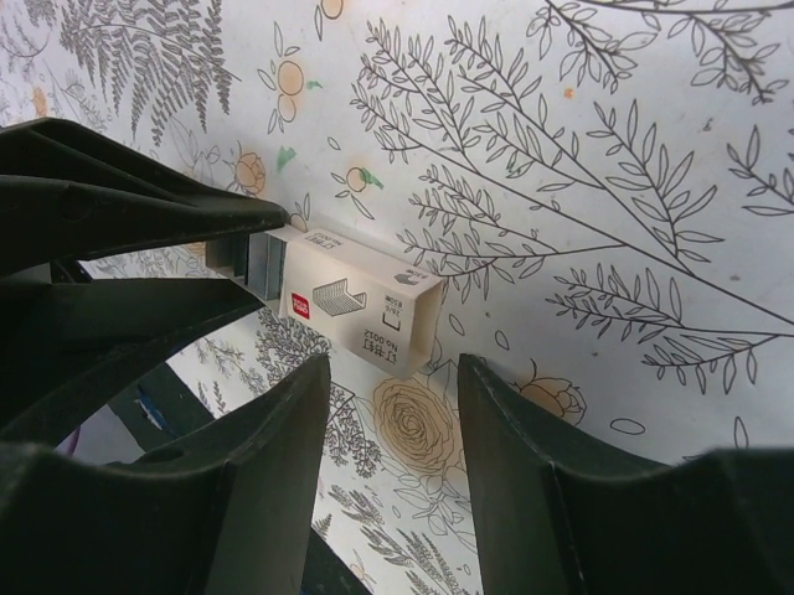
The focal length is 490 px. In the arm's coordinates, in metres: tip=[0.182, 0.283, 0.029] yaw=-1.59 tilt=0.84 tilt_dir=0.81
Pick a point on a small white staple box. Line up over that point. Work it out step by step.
Small white staple box: at (376, 304)
Where the gripper would land: (395, 364)
Offset right in the picture ≈ -0.007 m
Offset up in the picture ≈ 0.018 m
Picture right, in the arm's axes = (cos(yaw), sin(yaw)) = (cos(-1.59), sin(-1.59)) = (-0.019, -1.000)
Picture up, in the arm's axes = (-sin(yaw), cos(yaw)) = (1.000, -0.019)
Move = offset right * picture right + offset up * picture up = -0.007 * (-0.019, -1.000) + 0.018 * (1.000, -0.019) = (0.018, 0.007) m
Goal = tip + move = (0.182, 0.283) + (0.018, 0.007) = (0.200, 0.290) m
Distance to move = sqrt(0.018^2 + 0.007^2) = 0.019 m
Lined up before the move (within 0.02 m)? 0.019 < 0.02, so yes
